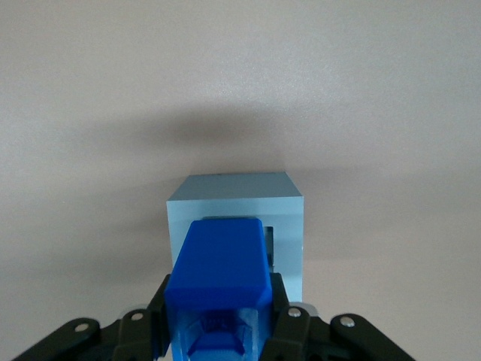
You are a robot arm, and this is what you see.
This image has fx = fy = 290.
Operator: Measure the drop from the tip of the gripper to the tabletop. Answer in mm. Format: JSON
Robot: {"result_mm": 126}
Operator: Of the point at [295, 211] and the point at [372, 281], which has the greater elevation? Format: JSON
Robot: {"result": "point at [295, 211]"}
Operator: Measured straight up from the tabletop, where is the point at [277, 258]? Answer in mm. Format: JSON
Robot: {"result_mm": 82}
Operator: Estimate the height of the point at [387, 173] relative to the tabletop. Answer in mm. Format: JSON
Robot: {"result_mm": 0}
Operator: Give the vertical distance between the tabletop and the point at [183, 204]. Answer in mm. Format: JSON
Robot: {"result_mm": 81}
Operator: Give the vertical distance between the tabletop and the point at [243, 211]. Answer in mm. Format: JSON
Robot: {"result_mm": 82}
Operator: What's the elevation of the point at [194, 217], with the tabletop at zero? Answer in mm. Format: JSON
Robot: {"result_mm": 81}
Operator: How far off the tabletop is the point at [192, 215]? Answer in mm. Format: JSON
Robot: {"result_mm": 81}
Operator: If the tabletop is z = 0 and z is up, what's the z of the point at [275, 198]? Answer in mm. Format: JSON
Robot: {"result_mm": 82}
